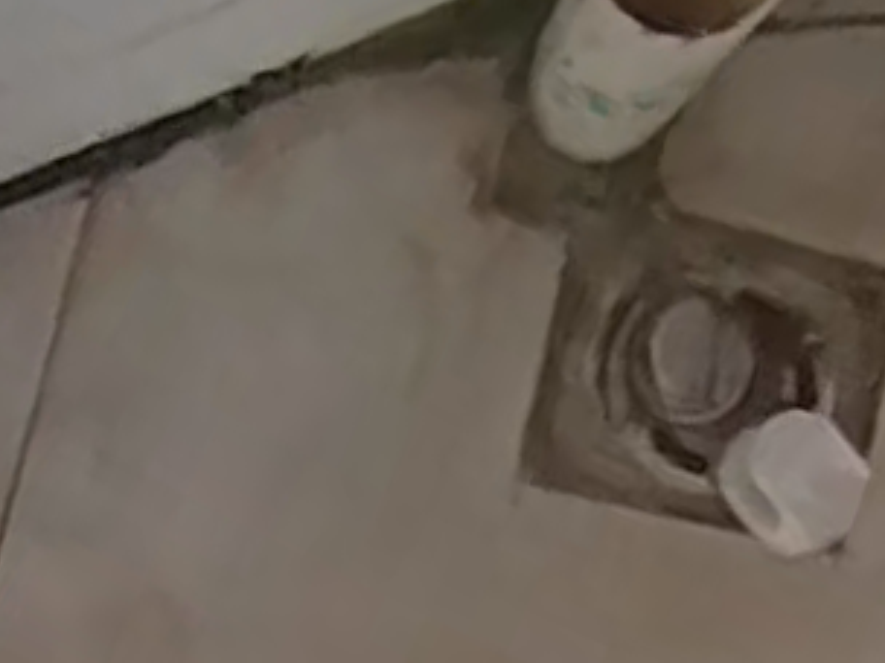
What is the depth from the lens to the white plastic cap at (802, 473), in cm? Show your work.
Edges: (743, 429), (841, 541)
True size across the line of sight ≈ 4.9 cm
Apparent size = √((841 − 743)² + (541 − 429)²) = 149 px
Focal length ≈ 1730 px
Distance from the camera = focal length × true size / apparent size = 1730 × 4.9 / 149 = 56.9 cm
